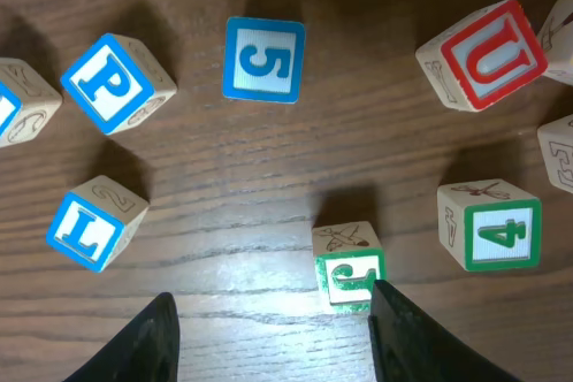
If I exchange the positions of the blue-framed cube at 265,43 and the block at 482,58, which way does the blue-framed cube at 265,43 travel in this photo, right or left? right
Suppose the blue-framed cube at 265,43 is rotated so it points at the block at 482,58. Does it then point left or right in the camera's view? right
